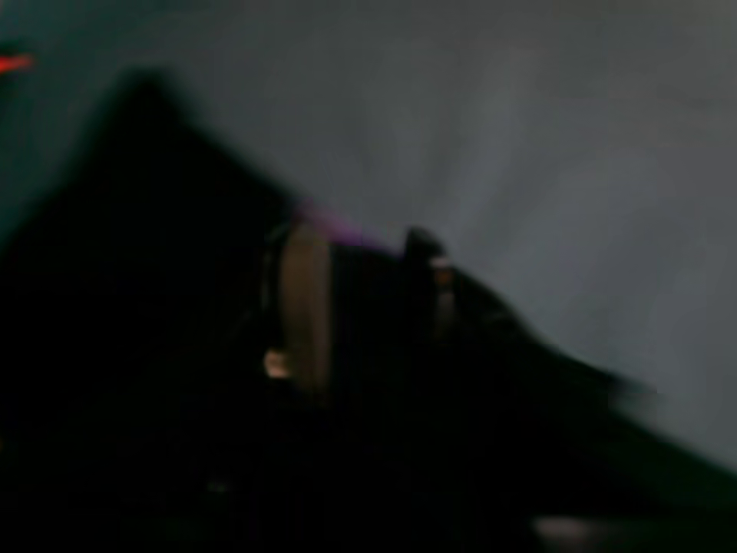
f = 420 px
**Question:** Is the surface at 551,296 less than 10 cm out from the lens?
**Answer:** no

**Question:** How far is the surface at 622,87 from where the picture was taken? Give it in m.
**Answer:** Maybe 0.263 m.

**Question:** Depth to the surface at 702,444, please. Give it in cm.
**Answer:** It's about 19.8 cm away.

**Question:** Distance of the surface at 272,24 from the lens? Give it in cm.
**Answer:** Somewhere near 33.8 cm.

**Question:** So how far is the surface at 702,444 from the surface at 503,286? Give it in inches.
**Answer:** It's about 4.6 in.

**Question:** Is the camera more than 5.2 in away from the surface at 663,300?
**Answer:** yes

